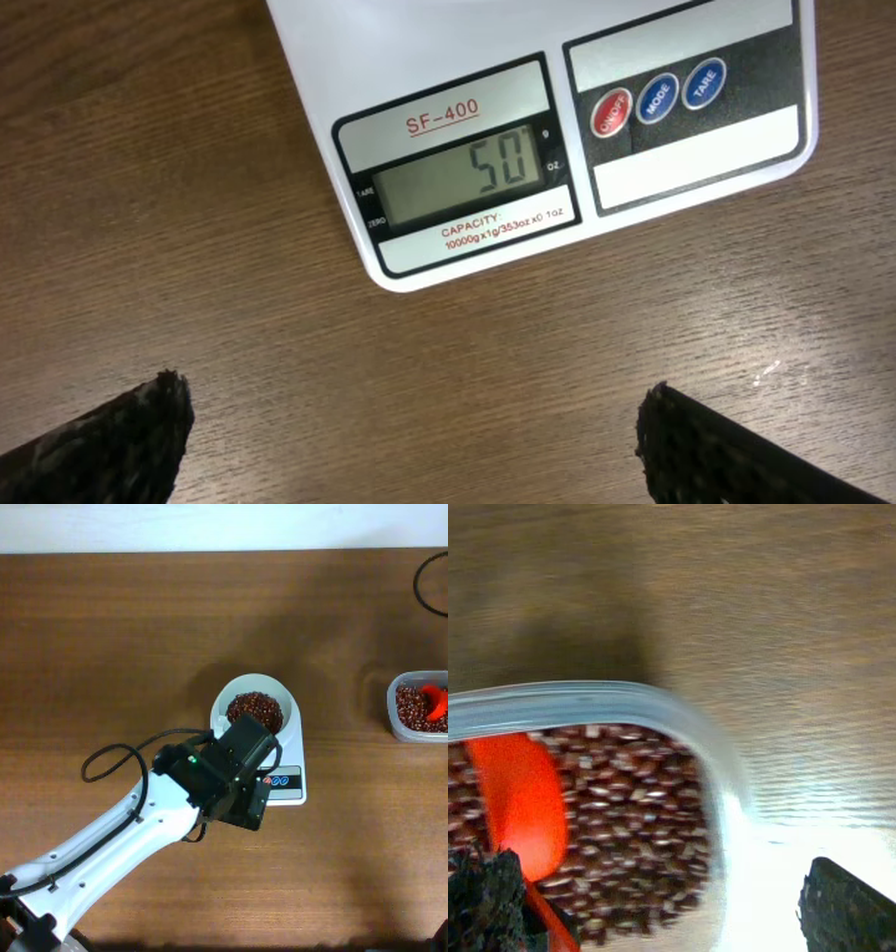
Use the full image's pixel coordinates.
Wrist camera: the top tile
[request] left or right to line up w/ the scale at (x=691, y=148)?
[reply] right
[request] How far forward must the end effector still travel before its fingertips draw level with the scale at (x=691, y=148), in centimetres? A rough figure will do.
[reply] 8 centimetres
